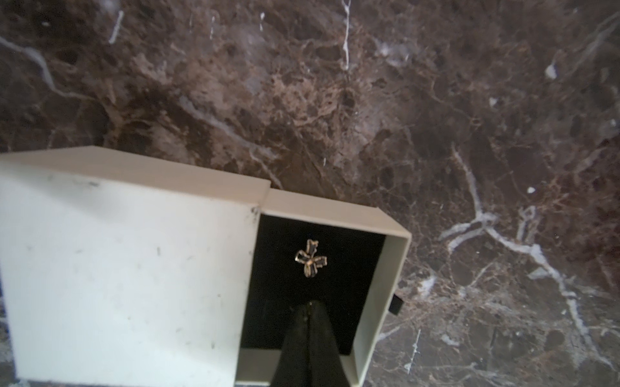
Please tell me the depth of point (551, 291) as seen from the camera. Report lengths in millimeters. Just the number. 143
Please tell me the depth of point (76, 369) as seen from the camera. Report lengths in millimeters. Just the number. 81
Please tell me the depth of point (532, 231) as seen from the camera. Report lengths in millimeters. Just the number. 130
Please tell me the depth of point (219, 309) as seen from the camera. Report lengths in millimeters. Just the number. 80
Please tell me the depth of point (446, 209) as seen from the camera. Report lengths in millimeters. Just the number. 120
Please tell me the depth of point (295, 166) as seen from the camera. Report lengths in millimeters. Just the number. 107
